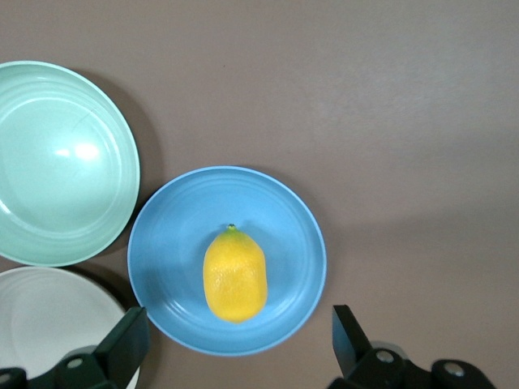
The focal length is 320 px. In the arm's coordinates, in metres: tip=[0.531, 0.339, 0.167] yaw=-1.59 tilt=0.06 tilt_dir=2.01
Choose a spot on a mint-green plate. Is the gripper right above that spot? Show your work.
Mint-green plate: at (69, 158)
Going straight down, the gripper lands at: (256, 238)
Offset right in the picture ≈ -0.193 m
Offset up in the picture ≈ 0.077 m
Picture right, in the arm's axes = (cos(yaw), sin(yaw)) = (cos(-1.59), sin(-1.59)) = (-0.019, -1.000)
Picture up, in the arm's axes = (-sin(yaw), cos(yaw)) = (1.000, -0.019)
Move = offset right · picture right + offset up · picture up = -0.193 · (-0.019, -1.000) + 0.077 · (1.000, -0.019) = (0.081, 0.192) m
New position = tip + move = (0.531, 0.339) + (0.081, 0.192) = (0.612, 0.531) m
Length of the move = √(0.081² + 0.192²) = 0.208 m
Lined up (within 0.02 m)? 0.208 ≥ 0.02, so no
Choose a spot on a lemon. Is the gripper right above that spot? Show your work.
Lemon: at (235, 271)
Going straight down, the gripper lands at: (256, 238)
Offset right in the picture ≈ -0.016 m
Offset up in the picture ≈ -0.020 m
Picture right, in the arm's axes = (cos(yaw), sin(yaw)) = (cos(-1.59), sin(-1.59)) = (-0.019, -1.000)
Picture up, in the arm's axes = (-sin(yaw), cos(yaw)) = (1.000, -0.019)
Move = offset right · picture right + offset up · picture up = -0.016 · (-0.019, -1.000) + (-0.020) · (1.000, -0.019) = (-0.020, 0.016) m
New position = tip + move = (0.531, 0.339) + (-0.020, 0.016) = (0.511, 0.355) m
Length of the move = √((-0.020)² + 0.016²) = 0.026 m
Lined up (within 0.02 m)? 0.026 ≥ 0.02, so no
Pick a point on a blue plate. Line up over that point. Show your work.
Blue plate: at (177, 224)
Going straight down, the gripper lands at: (256, 238)
Offset right in the picture ≈ -0.082 m
Offset up in the picture ≈ 0.008 m
Picture right, in the arm's axes = (cos(yaw), sin(yaw)) = (cos(-1.59), sin(-1.59)) = (-0.019, -1.000)
Picture up, in the arm's axes = (-sin(yaw), cos(yaw)) = (1.000, -0.019)
Move = offset right · picture right + offset up · picture up = -0.082 · (-0.019, -1.000) + 0.008 · (1.000, -0.019) = (0.010, 0.082) m
New position = tip + move = (0.531, 0.339) + (0.010, 0.082) = (0.541, 0.421) m
Length of the move = √(0.010² + 0.082²) = 0.083 m
Lined up before the move (within 0.02 m)? 0.083 ≥ 0.02, so no
